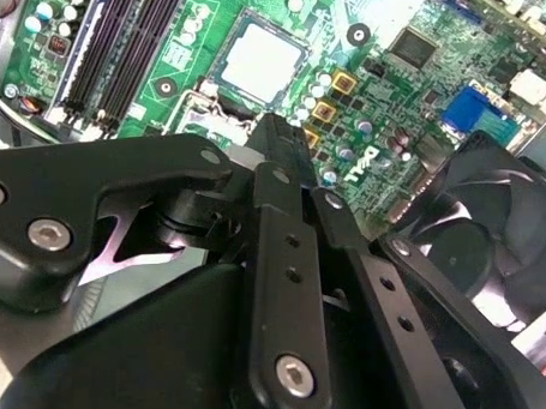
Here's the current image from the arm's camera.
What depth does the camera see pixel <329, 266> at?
10.8 cm
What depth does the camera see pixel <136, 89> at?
24.9 cm
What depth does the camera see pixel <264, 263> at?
8.4 cm
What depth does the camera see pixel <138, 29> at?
23.2 cm
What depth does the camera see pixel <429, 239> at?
23.6 cm
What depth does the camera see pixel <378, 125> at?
27.6 cm
